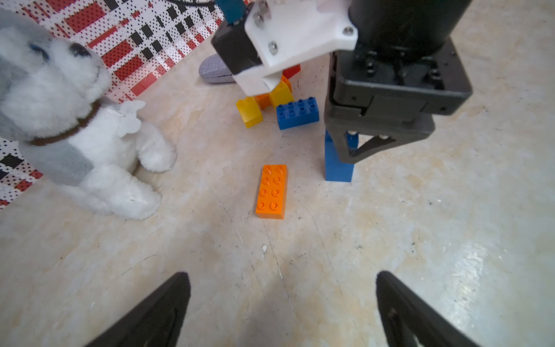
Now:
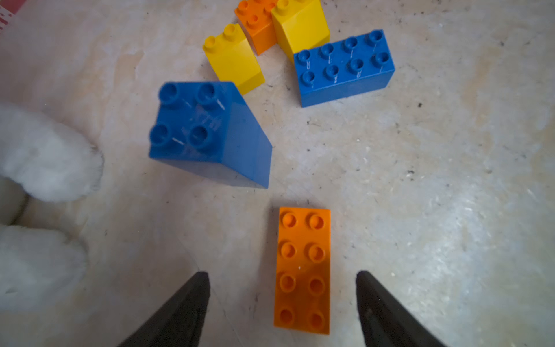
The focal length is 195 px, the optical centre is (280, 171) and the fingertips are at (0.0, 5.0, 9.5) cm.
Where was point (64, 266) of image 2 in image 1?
[153, 199]
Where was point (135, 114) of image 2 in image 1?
[197, 135]
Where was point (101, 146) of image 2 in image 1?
[177, 149]
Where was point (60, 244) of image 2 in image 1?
[151, 190]
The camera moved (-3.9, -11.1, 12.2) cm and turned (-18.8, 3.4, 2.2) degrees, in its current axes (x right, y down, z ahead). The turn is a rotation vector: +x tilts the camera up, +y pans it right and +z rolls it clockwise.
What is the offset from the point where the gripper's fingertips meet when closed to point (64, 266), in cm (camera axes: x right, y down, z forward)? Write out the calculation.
In image 1: (153, 199)
Lens distortion: small
Without the rotation = (153, 199) rotated by (18.8, -3.4, -2.2) degrees = (135, 140)
Parallax in y = 140 - 266 = -126 px
Pixels from centre = 140 - 171 = -31 px
Depth = (focal length * move down - pixels from centre * move ahead) / parallax = (195 * (-11.1) - (-31) * 12.2) / (-126) = (-2164.5 - (-378.2)) / (-126) = -1786.3 / (-126) = 14.2 cm
Right of the camera: about -15.8 cm
Down from the camera: about 6.4 cm
Offset = (right, down, depth) - fingertips = (-15.8, 6.4, 14.2) - (0.0, 5.0, 9.5) = (-15.8, 1.4, 4.7) cm
Would closing now pinch that exact spot? no
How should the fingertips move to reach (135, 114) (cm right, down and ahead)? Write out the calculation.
In image 1: (197, 135)
Lens distortion: small
Without the rotation = (197, 135) rotated by (18.8, -3.4, -2.2) degrees = (168, 64)
Parallax in y = 64 - 114 = -50 px
Pixels from centre = 64 - 171 = -107 px
Depth = (focal length * move down - pixels from centre * move ahead) / parallax = (195 * (-11.1) - (-107) * 12.2) / (-50) = (-2164.5 - (-1305.4)) / (-50) = -859.1 / (-50) = 17.2 cm
Right of the camera: about -12.7 cm
Down from the camera: about -4.7 cm
Offset = (right, down, depth) - fingertips = (-12.7, -4.7, 17.2) - (0.0, 5.0, 9.5) = (-12.7, -9.7, 7.7) cm
Would closing now pinch that exact spot? no
